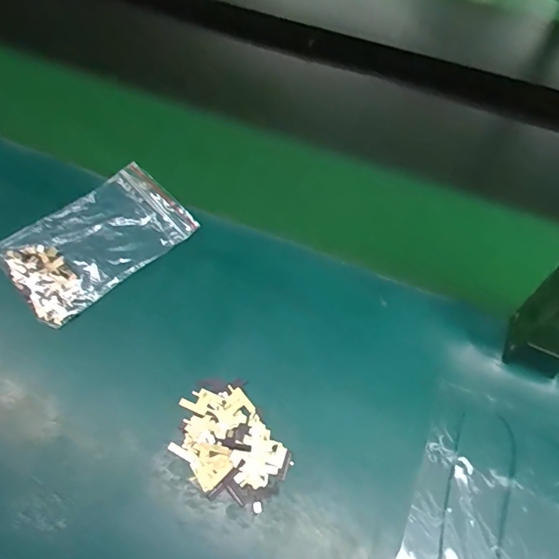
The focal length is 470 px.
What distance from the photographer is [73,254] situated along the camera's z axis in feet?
1.30

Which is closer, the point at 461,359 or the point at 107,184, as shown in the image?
the point at 461,359

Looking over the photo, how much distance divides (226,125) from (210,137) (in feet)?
0.16

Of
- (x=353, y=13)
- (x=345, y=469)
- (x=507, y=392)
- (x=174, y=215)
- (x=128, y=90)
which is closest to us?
(x=345, y=469)

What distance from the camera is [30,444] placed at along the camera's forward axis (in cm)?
31.3

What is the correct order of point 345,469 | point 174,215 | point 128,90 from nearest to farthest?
point 345,469 < point 174,215 < point 128,90

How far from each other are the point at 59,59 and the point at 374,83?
0.50m

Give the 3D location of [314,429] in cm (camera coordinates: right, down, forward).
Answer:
(2.6, 11.1, 33.4)

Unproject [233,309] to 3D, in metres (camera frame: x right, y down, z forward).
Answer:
(-0.038, 0.026, 0.384)

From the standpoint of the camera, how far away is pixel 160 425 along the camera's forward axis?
328 millimetres

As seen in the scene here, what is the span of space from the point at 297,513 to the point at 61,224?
0.31 m

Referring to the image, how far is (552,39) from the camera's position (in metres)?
0.75

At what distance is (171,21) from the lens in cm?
84.1

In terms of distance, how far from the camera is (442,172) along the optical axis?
80.7cm

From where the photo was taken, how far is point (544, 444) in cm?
32.9

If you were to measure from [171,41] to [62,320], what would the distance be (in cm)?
67.5

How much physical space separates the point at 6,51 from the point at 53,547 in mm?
664

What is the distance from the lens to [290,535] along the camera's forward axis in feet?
0.96

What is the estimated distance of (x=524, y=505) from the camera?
306 mm

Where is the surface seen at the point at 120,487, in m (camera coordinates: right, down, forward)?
(-0.108, 0.143, 0.303)

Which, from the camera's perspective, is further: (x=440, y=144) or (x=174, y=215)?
(x=440, y=144)

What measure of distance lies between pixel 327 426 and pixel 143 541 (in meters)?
0.15

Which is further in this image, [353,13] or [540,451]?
[353,13]
